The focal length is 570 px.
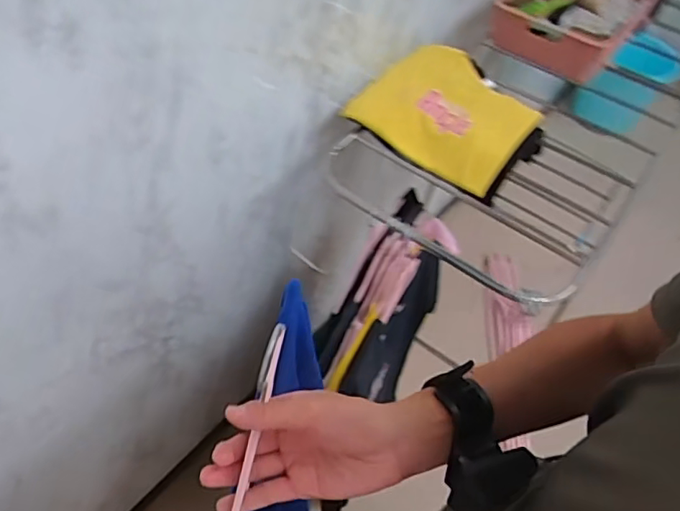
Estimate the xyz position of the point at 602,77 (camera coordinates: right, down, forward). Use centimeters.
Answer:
(57.4, -38.9, 124.5)

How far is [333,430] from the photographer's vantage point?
0.365 metres

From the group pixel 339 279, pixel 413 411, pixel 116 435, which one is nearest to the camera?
pixel 413 411

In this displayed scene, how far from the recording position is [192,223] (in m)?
0.939

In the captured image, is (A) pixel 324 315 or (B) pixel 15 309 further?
(A) pixel 324 315

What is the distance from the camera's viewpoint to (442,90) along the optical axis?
3.459 ft

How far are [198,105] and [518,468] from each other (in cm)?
63.2

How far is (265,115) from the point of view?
93.4 centimetres

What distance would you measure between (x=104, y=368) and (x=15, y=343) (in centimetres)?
20.6

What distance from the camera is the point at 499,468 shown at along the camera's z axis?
38.7cm

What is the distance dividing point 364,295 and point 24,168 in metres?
0.516

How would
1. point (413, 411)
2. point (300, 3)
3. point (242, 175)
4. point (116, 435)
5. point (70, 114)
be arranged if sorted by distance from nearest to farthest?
point (413, 411), point (70, 114), point (300, 3), point (242, 175), point (116, 435)

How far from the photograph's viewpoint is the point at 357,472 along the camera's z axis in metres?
0.378

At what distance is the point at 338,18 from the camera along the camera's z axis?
975 millimetres

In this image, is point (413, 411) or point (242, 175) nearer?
point (413, 411)

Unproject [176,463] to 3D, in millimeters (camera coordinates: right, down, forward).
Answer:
(-391, 496, 1362)

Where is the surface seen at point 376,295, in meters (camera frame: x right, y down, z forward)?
(0.059, 0.065, 0.927)

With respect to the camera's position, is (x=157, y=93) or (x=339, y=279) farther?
(x=339, y=279)

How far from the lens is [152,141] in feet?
2.525

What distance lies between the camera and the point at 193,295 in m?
1.070

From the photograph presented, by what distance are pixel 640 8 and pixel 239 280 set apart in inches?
39.96

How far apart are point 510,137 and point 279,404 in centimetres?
78.8

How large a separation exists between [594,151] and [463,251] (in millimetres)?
593
